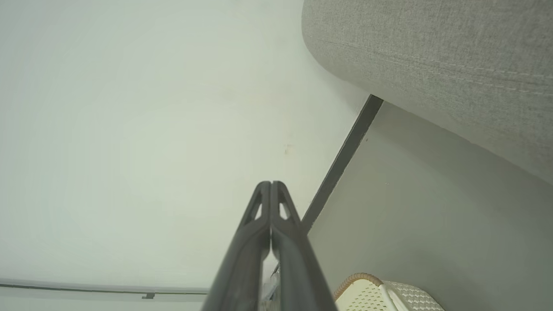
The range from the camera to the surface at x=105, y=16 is 44.7 cm.
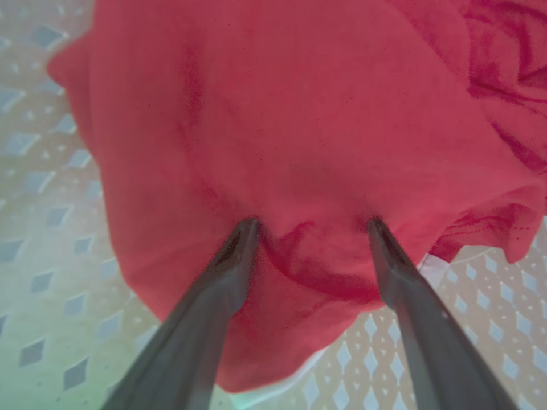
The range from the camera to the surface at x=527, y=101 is 9.5 cm.
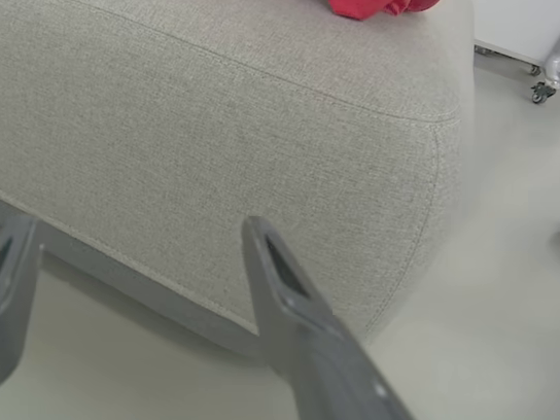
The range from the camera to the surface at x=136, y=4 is 40.4 cm.
